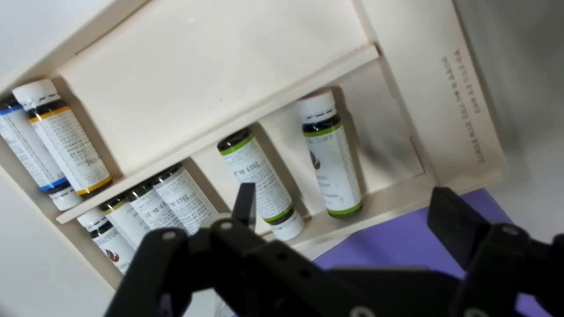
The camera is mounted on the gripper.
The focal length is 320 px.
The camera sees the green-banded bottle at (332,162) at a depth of 19.2 cm.
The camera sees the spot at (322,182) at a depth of 20.0 cm.
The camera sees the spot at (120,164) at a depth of 23.5 cm.
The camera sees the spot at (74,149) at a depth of 21.5 cm.
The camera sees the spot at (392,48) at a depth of 15.7 cm.
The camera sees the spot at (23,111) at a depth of 21.0 cm.
